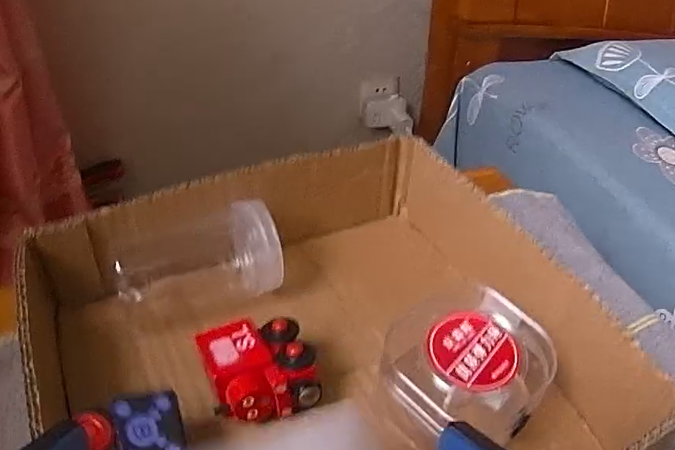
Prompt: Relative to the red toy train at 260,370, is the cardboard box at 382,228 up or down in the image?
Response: Up.

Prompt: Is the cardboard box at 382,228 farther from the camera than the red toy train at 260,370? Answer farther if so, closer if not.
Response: Farther.

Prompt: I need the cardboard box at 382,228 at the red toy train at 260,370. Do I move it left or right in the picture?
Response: Left.

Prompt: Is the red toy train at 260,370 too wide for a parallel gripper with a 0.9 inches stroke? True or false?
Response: True.

